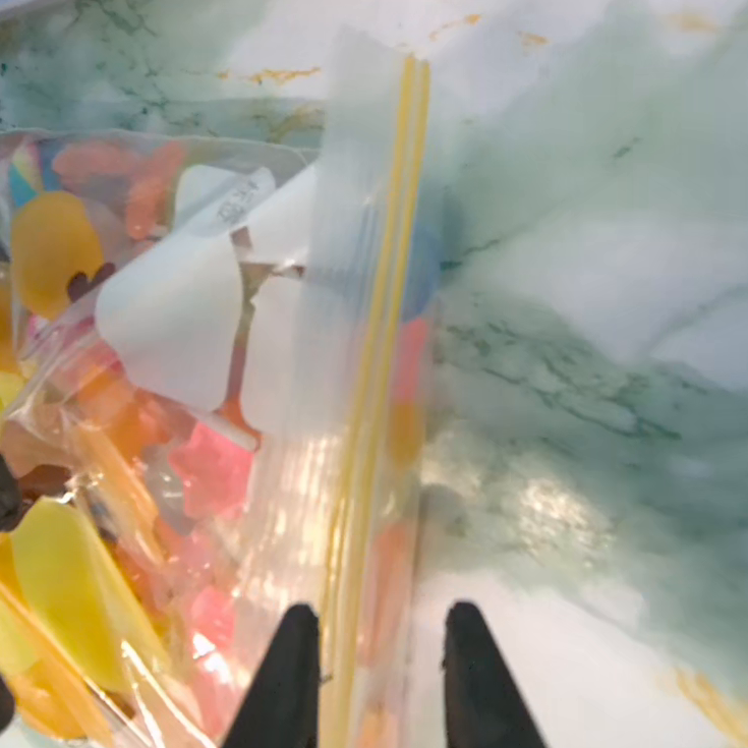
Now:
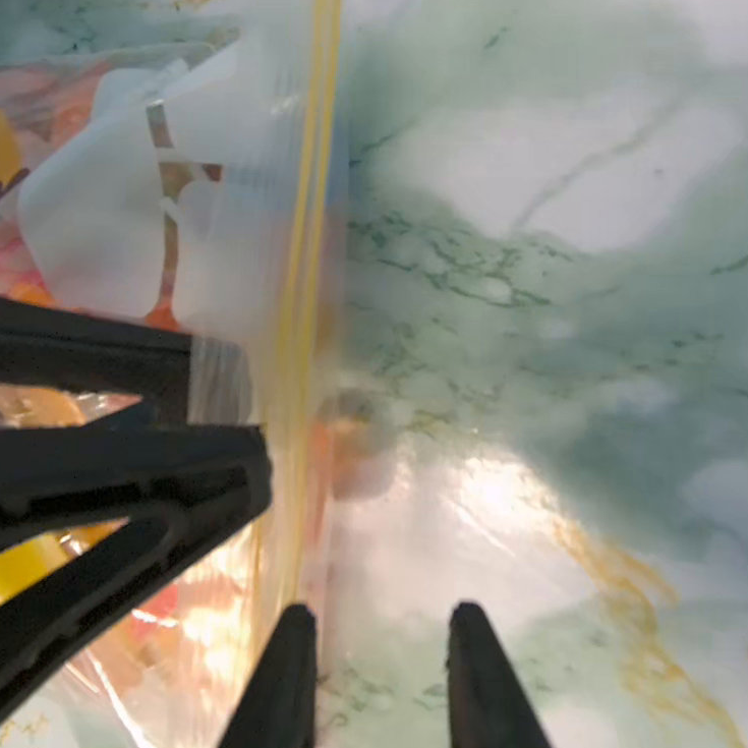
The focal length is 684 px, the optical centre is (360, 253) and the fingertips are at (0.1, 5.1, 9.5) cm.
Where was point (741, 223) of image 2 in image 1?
out of view
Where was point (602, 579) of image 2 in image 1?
[732, 736]
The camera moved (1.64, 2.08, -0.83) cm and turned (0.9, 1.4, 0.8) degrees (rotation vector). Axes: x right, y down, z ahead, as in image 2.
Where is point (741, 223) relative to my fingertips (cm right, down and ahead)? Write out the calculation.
Match in image 1: out of view, so can't triangulate
Depth ≈ 10.3 cm
Right of the camera = (x − centre x) × depth / focal length = (741 − 360) × 10.3 / 684 = 5.7 cm
Down from the camera = (y − centre y) × depth / focal length = (223 − 253) × 10.3 / 684 = -0.5 cm
Offset = (right, down, depth) − fingertips = (5.7, -0.5, 10.3) − (0.1, 5.1, 9.5) = (5.6, -5.6, 0.8) cm
Between the fingers? no
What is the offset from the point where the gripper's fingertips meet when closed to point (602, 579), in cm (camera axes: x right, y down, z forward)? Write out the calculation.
Match in image 1: (732, 736)
Lens distortion: small
With the camera's turn undone = (732, 736) rotated by (-0.9, -1.4, -0.8) degrees = (721, 741)
Parallax in y = 741 − 579 = 162 px
Pixels from centre = 741 − 253 = 488 px
Depth = (focal length × move down − pixels from centre × move ahead) / parallax = (684 × 2.08 − 488 × (-0.83)) / 162 = (1422.72 − (-405.04)) / 162 = 1827.76 / 162 = 11.3 cm
Right of the camera ≈ 4.0 cm
Down from the camera ≈ 5.0 cm
Offset = (right, down, depth) − fingertips = (4.0, 5.0, 11.3) − (0.1, 5.1, 9.5) = (3.9, -0.1, 1.8) cm
Between the fingers? no
